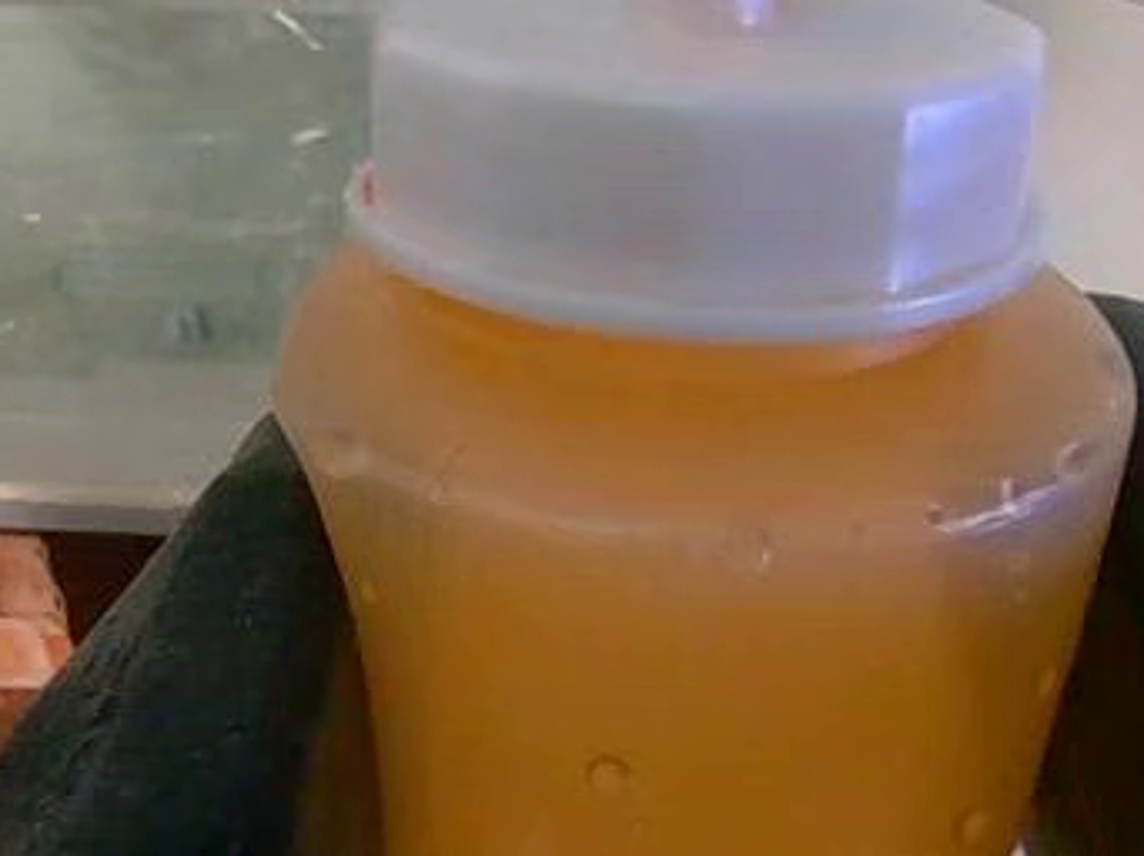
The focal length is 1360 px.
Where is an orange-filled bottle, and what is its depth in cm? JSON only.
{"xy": [704, 409], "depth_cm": 6.2}
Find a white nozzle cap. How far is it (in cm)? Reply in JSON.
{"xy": [704, 142], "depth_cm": 5.7}
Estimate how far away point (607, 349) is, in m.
0.063
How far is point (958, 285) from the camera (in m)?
0.063
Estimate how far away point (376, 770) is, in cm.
7.3
